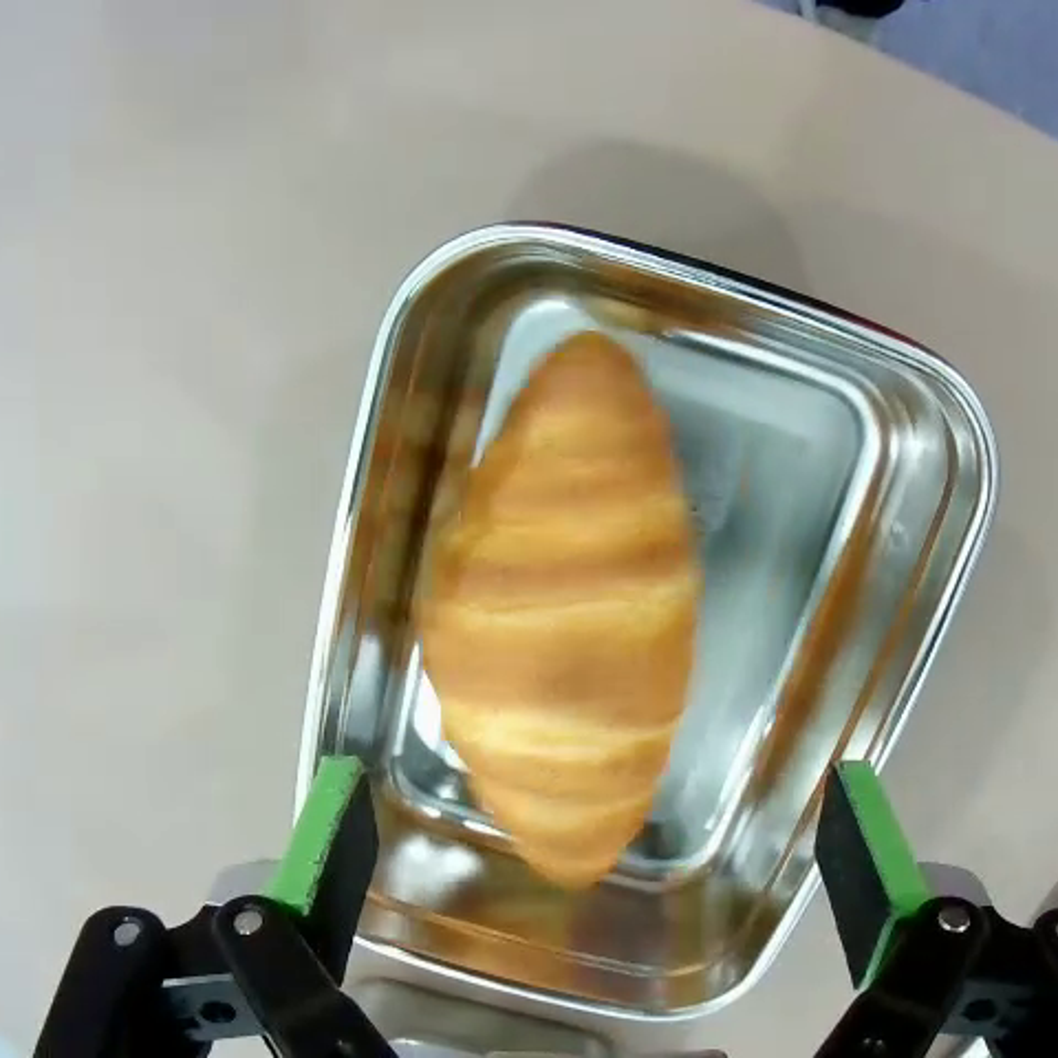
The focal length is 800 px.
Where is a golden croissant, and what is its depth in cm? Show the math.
Location: (558, 616)
Edges: (431, 576), (694, 634)
Apparent span = √((694 - 431)² + (634 - 576)²) = 269 px
True span ≈ 6.1 cm
Distance = focal length · true span / apparent span = 800 · 6.1 / 269 = 18.1 cm
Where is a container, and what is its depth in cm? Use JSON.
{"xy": [836, 452], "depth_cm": 19.7}
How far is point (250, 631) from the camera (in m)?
0.229
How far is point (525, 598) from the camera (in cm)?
17.1
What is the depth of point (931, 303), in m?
0.189
